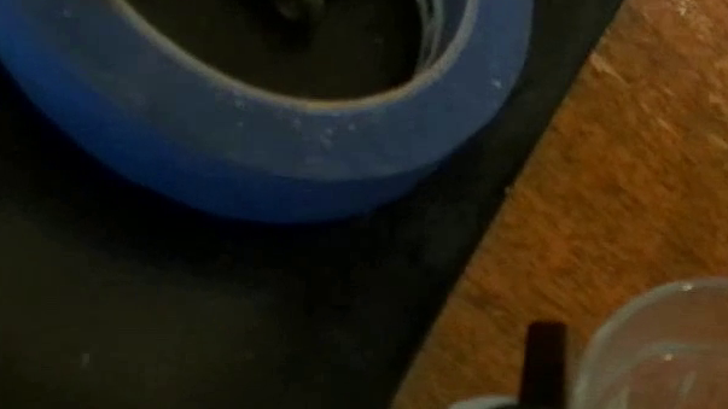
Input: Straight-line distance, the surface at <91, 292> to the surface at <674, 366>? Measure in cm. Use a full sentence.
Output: The Euclidean distance from the surface at <91, 292> to the surface at <674, 366> measures 10.9 centimetres.
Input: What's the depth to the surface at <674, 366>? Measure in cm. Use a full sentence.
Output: The surface at <674, 366> lies at roughly 16.6 centimetres from the camera.
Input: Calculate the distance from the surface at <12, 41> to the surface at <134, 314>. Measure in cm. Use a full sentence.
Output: The real-world distance between the surface at <12, 41> and the surface at <134, 314> is approximately 4.9 centimetres.
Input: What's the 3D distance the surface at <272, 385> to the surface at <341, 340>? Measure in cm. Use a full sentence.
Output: distance from the surface at <272, 385> to the surface at <341, 340> is roughly 1.7 centimetres
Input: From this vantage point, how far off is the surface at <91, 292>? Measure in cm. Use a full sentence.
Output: In this image, the depth of the surface at <91, 292> is roughly 16.8 centimetres.
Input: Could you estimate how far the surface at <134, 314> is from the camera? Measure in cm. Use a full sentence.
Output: The distance from the camera to the surface at <134, 314> comes out to 16.9 centimetres.
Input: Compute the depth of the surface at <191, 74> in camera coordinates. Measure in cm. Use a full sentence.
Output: In this image, the depth of the surface at <191, 74> is roughly 15.9 centimetres.
